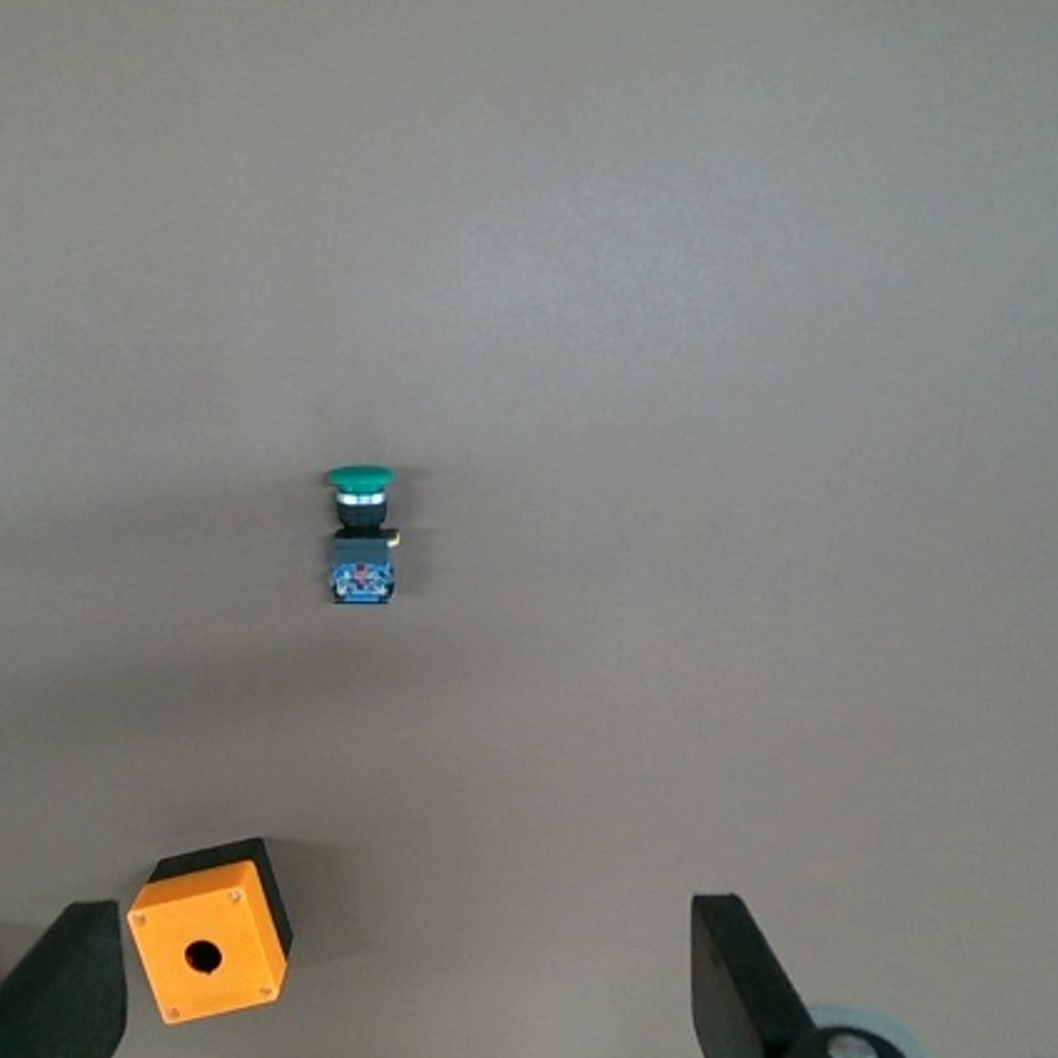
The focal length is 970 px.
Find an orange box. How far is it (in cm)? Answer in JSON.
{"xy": [208, 922], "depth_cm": 57.8}
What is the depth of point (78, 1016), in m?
0.133
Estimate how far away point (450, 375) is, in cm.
57.2
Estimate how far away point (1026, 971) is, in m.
0.661
